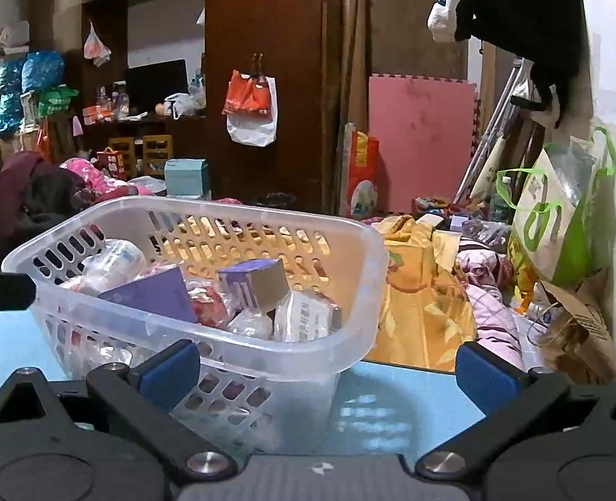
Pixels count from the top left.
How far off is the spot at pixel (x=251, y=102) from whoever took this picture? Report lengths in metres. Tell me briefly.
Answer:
The depth of the spot at pixel (x=251, y=102) is 2.295 metres.
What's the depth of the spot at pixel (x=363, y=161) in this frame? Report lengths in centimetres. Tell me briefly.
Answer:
From the viewpoint of this photo, the spot at pixel (x=363, y=161) is 249.5 centimetres away.
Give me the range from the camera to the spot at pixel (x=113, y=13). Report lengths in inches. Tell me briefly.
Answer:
Relative to the camera, the spot at pixel (x=113, y=13) sits at a depth of 104.3 inches.
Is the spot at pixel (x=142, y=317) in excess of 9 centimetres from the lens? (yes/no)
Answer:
yes
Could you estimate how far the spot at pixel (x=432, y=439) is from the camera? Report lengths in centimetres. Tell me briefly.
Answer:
The camera is separated from the spot at pixel (x=432, y=439) by 28.1 centimetres.
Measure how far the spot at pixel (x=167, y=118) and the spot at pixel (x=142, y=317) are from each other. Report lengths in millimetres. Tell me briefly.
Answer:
From the spot at pixel (x=167, y=118) to the spot at pixel (x=142, y=317) it is 2704 millimetres.
